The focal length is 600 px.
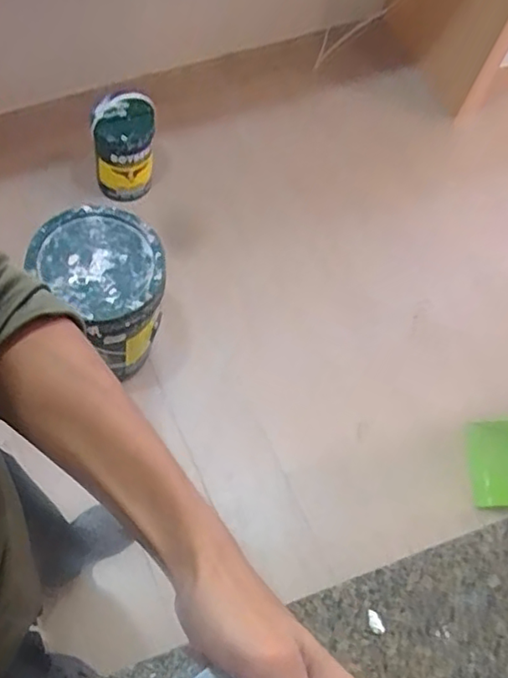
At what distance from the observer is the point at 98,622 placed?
1.25 metres

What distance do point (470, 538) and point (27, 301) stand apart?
432mm

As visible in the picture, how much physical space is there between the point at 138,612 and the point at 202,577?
1171mm

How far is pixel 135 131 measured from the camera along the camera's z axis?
1.80m

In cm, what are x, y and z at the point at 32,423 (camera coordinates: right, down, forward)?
(-13.1, 5.0, 33.7)

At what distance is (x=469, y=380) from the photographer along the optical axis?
78.49 inches

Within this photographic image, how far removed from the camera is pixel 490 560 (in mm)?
544

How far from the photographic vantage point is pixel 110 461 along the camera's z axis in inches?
12.28

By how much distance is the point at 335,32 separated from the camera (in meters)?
2.37

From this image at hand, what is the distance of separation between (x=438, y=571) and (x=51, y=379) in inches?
15.04

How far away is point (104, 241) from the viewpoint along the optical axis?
140.1 centimetres

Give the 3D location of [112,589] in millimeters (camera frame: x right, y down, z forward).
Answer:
(-329, 589, 1293)

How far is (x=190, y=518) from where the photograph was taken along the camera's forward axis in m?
0.28

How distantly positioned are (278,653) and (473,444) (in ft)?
4.96

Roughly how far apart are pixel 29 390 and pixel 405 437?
129.6 cm

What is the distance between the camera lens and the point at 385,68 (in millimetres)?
2278

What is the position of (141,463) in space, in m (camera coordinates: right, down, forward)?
(-0.058, 0.065, 0.302)

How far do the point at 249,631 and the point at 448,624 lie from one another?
0.35 m
